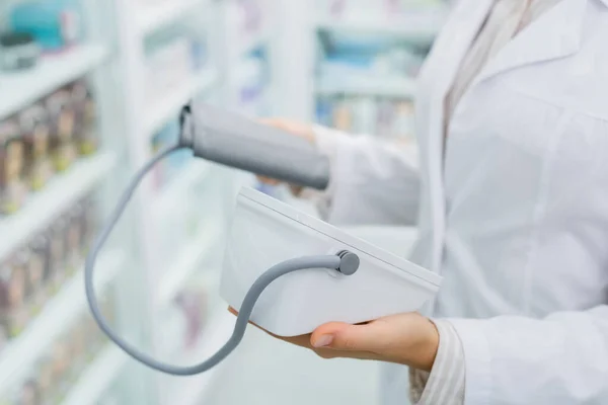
**Question:** How far into the scene is the white plastic casing, counting from the camera?
Options: 732 millimetres | 344 millimetres | 76 millimetres | 162 millimetres
**Answer:** 732 millimetres

**Question:** What's the physical length of the white plastic casing?
Options: 150 millimetres | 74 millimetres | 36 millimetres
**Answer:** 150 millimetres

**Question:** i need the depth for the gray air hose
Options: 1028 millimetres | 727 millimetres | 1453 millimetres | 2053 millimetres
**Answer:** 727 millimetres

